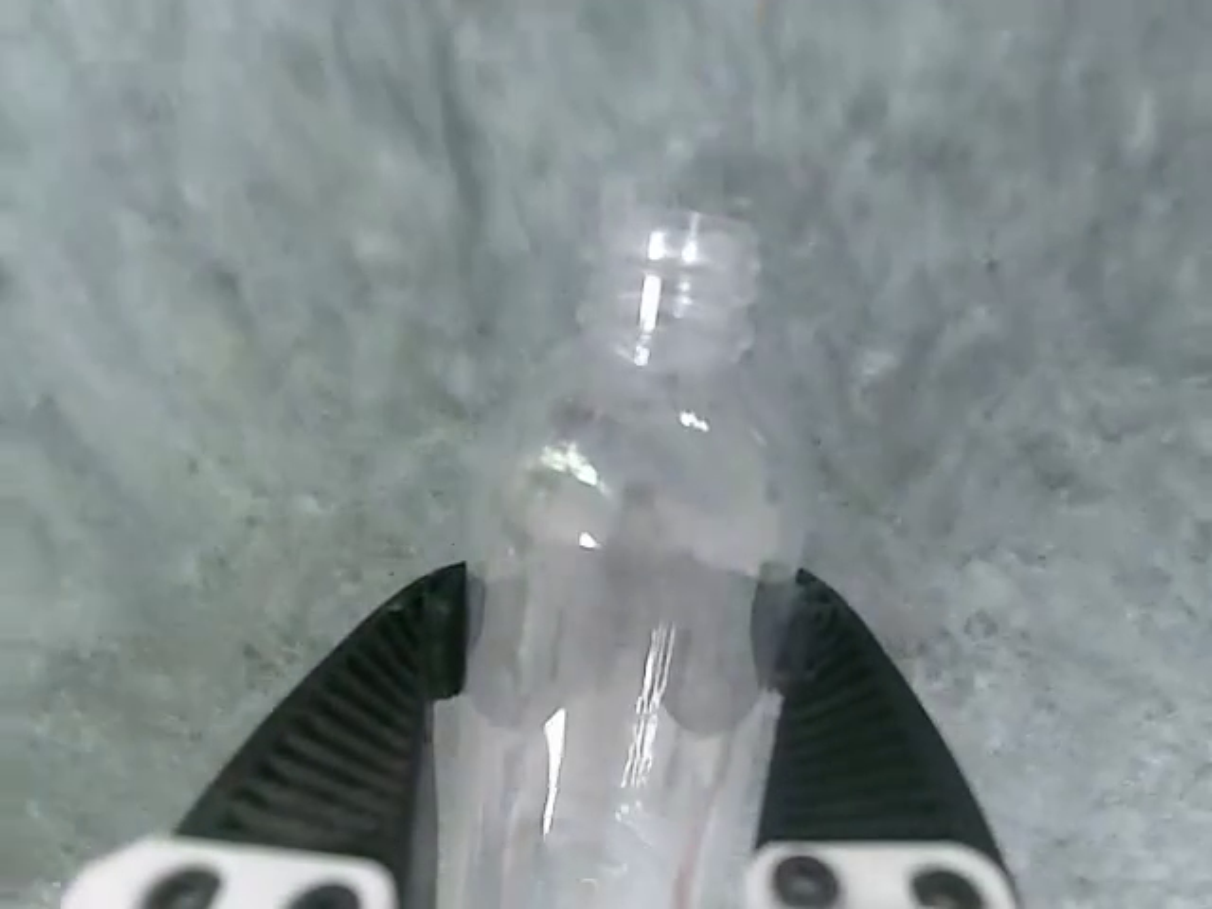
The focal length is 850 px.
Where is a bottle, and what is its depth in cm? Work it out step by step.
Pixel: (633, 512)
Endpoints: (473, 551), (778, 577)
Span in pixels = sqrt((778 - 473)^2 + (577 - 551)^2) = 306 px
Actual span ≈ 4.5 cm
Depth = focal length * actual span / span in pixels = 850 * 4.5 / 306 = 12.5 cm
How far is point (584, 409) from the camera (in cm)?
11.4
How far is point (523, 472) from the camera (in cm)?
12.0
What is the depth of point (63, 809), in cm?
15.3
